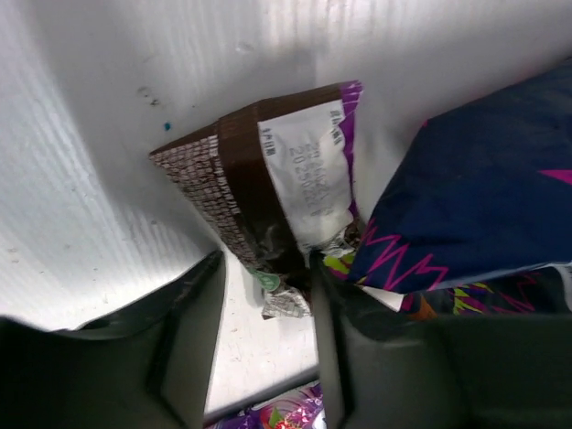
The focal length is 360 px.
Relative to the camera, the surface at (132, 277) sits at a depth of one hundred forty-four millimetres.
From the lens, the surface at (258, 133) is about ninety-six millimetres away.
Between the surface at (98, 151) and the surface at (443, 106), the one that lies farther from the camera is the surface at (443, 106).
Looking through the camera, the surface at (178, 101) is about one hundred two millimetres away.
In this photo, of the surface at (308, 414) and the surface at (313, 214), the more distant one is the surface at (308, 414).
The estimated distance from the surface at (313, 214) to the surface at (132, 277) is eighty-one millimetres.
